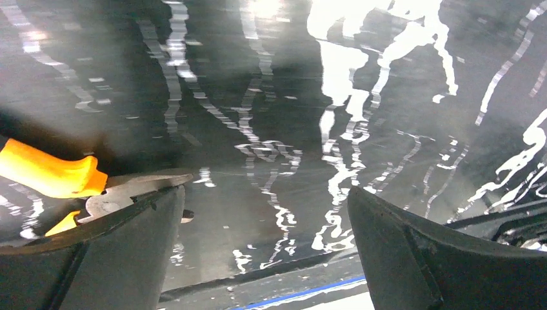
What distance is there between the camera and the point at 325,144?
0.15 meters

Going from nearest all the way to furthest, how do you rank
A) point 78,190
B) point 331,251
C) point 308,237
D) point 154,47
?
point 154,47 < point 78,190 < point 308,237 < point 331,251

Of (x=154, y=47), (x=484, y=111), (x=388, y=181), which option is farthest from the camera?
(x=388, y=181)

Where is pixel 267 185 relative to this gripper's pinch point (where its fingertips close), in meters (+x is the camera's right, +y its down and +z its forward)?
(0.002, -0.001, 0.014)

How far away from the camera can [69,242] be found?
71 mm

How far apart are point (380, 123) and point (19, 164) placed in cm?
16.2

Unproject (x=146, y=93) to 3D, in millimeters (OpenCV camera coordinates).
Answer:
(-47, -25, 107)

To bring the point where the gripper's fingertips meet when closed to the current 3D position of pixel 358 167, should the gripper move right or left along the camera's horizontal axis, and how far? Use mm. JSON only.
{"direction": "right", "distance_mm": 57}

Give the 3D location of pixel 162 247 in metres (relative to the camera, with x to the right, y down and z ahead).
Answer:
(-0.047, 0.040, 0.123)

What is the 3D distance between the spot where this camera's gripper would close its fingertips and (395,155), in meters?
0.08

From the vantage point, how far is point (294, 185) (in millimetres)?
168

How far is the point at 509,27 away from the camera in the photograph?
120 mm

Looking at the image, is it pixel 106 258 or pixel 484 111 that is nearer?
pixel 106 258

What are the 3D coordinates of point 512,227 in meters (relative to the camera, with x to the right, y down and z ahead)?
(0.271, 0.078, 0.306)

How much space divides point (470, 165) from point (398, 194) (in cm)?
5.3

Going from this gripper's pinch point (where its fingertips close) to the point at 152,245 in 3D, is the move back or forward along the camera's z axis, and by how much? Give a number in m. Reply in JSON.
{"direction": "back", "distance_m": 0.036}

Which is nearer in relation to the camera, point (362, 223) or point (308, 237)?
point (362, 223)

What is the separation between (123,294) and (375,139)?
13.6cm

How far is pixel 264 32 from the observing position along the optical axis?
100 mm

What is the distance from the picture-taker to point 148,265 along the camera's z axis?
109 millimetres

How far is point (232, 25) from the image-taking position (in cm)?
9.6

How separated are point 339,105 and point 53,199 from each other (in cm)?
14.7

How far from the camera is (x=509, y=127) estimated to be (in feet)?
0.57

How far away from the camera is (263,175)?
0.16 meters

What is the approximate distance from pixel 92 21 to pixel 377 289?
139 millimetres

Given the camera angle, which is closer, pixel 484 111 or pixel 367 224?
pixel 367 224

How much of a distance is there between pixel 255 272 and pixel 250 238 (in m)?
0.07
